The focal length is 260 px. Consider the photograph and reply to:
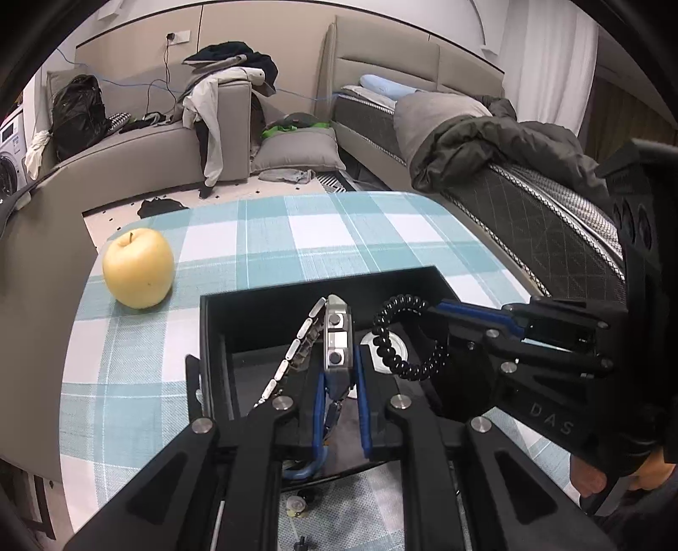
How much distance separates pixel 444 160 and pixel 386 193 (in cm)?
32.8

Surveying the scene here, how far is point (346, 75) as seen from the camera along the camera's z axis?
125.6 cm

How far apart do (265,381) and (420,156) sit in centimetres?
74.0

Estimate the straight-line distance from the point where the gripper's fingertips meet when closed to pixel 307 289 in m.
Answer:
0.054

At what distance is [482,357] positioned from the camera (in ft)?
0.342

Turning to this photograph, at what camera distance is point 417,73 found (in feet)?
4.464

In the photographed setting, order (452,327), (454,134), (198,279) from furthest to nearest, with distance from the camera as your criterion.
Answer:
(454,134)
(198,279)
(452,327)

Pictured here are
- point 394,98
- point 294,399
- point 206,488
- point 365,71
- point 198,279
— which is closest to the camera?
point 206,488

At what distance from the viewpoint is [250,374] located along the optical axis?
18.3cm

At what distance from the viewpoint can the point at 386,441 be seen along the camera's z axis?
0.066 metres

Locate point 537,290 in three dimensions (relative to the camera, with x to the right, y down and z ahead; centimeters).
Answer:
(47.5, 0.5, 49.3)

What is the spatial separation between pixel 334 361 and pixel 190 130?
1.174 m

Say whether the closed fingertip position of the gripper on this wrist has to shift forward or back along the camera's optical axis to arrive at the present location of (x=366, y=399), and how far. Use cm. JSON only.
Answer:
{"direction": "back", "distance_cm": 5.0}

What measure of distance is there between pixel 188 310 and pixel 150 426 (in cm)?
11.4

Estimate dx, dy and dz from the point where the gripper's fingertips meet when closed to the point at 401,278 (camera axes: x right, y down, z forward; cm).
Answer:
(4.7, -4.3, 6.1)

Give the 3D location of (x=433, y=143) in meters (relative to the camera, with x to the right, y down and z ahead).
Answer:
(0.278, -0.425, 0.644)

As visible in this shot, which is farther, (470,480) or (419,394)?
(419,394)

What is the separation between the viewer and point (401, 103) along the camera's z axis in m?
0.775

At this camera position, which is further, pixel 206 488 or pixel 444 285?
pixel 444 285

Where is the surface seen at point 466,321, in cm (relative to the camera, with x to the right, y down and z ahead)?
(6.6, 1.7, 12.3)

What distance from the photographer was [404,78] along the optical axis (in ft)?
4.476

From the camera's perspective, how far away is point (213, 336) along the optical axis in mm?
143

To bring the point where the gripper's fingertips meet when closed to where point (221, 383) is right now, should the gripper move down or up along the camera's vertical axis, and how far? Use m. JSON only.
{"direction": "down", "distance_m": 0.021}

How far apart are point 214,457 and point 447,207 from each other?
824 millimetres

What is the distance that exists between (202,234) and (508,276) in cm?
43.4

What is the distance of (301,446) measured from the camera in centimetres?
6.5

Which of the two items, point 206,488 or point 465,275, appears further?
point 465,275
